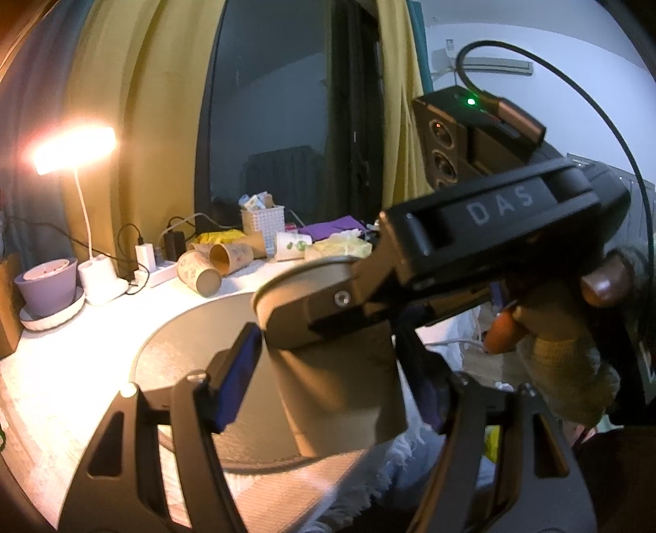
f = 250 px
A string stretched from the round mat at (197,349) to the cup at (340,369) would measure 24.1 cm.
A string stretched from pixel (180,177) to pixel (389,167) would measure 100.1 cm.
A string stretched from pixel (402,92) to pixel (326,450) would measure 146.7 cm.
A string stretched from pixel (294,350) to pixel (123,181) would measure 58.0 cm.
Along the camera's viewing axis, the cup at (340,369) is 9.0 cm out.
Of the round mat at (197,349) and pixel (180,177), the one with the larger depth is pixel (180,177).
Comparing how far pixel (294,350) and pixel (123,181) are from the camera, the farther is pixel (123,181).
